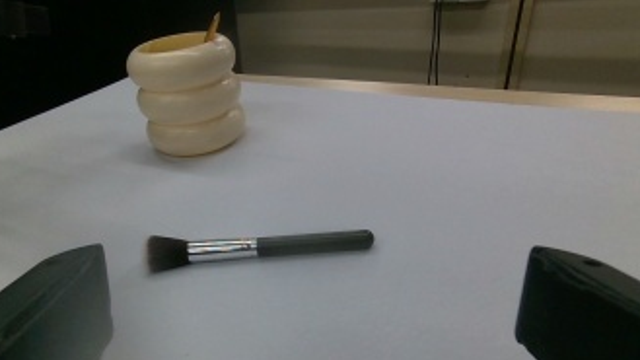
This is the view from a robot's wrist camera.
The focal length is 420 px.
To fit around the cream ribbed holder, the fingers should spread 9 cm.
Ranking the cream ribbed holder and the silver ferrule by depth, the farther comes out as the cream ribbed holder.
